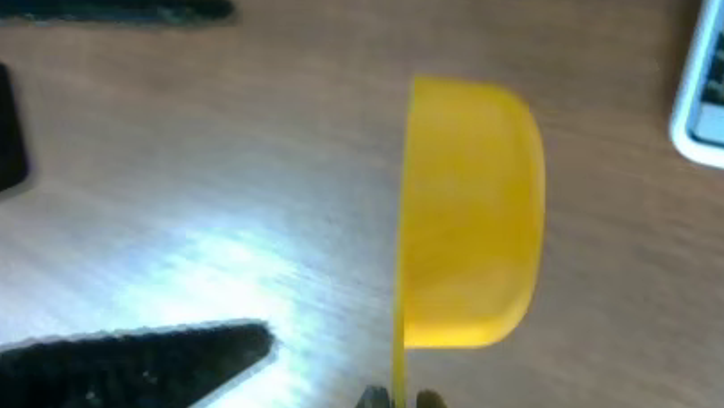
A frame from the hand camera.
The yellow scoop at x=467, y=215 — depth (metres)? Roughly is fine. approx. 0.11 metres
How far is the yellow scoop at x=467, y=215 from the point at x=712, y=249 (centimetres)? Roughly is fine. approx. 16 centimetres
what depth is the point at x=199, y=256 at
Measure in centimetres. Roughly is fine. approx. 36 centimetres
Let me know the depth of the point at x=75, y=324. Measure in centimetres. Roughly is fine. approx. 43 centimetres
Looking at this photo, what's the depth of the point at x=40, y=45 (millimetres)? approx. 438 millimetres
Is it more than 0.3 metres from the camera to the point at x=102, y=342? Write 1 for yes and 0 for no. 0
